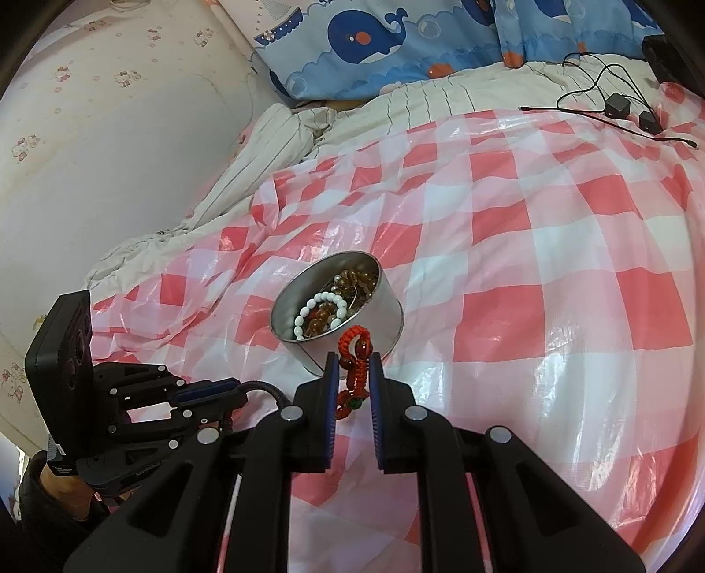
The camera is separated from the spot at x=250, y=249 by 398 millimetres.
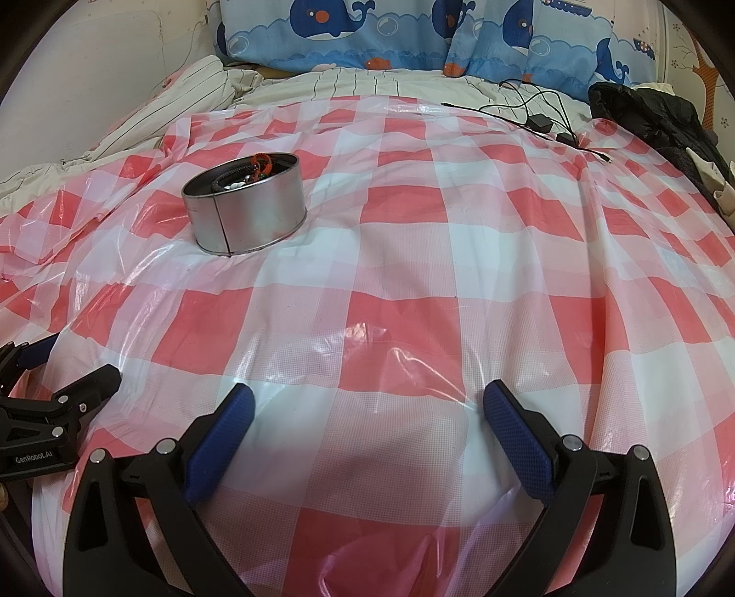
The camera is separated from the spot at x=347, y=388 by 113 millimetres.
